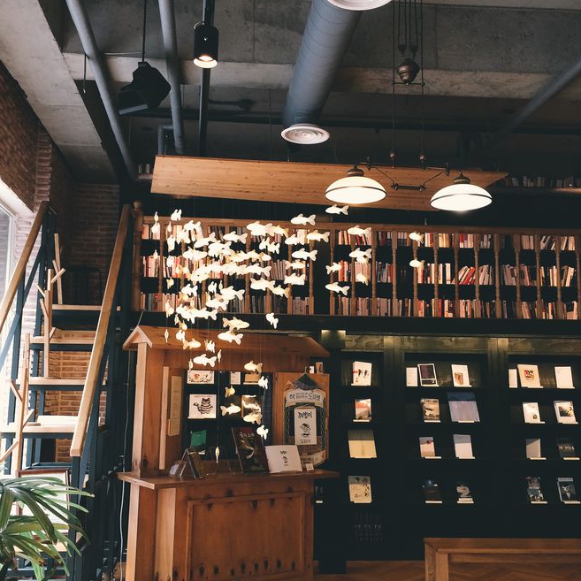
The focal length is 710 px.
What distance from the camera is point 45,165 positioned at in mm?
7211

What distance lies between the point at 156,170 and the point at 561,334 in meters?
4.53

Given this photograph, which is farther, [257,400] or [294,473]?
[257,400]

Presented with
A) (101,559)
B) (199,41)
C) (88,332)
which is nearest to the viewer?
(199,41)

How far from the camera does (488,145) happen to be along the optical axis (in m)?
7.52

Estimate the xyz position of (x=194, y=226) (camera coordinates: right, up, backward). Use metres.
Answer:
(-0.92, 0.61, -6.78)

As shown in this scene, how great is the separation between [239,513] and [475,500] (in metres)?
3.55

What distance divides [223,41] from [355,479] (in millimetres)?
4757

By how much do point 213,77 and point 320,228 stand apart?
7.07 feet

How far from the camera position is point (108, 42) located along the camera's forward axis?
5444 mm

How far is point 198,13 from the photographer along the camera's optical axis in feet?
18.1

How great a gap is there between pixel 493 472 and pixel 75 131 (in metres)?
5.69

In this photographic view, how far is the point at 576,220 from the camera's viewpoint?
9.68 m

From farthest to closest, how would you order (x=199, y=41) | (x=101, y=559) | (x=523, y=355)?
(x=523, y=355) > (x=101, y=559) > (x=199, y=41)

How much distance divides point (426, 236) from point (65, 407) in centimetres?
455

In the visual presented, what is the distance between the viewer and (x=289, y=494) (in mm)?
5705

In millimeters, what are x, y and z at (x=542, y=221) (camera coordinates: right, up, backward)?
(3422, 937, -9645)

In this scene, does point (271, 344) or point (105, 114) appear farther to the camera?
point (105, 114)

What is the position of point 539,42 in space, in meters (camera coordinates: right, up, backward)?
(2.04, 2.03, -5.81)

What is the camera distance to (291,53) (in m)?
5.62

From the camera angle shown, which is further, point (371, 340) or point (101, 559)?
point (371, 340)

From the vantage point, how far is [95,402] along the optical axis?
5044 mm

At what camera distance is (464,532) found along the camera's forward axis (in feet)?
25.4
